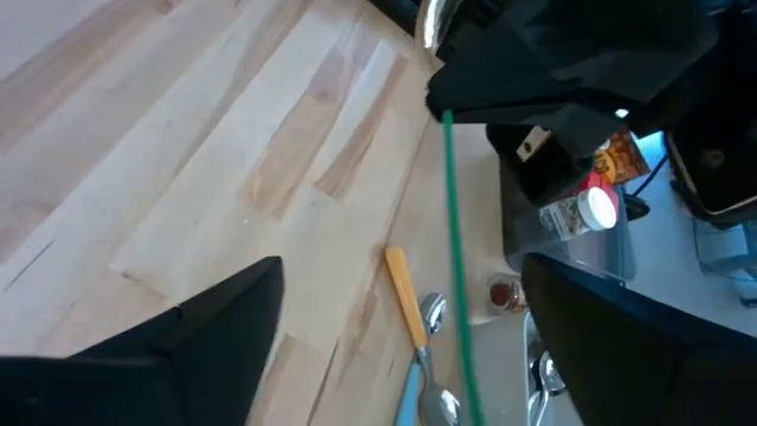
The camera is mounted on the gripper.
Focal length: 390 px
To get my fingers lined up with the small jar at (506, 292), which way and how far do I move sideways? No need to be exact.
Roughly 125 mm right for the small jar at (506, 292).
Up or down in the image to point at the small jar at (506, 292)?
Down, in the image.
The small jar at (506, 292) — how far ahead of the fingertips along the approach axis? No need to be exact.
251 mm in the pointing direction.
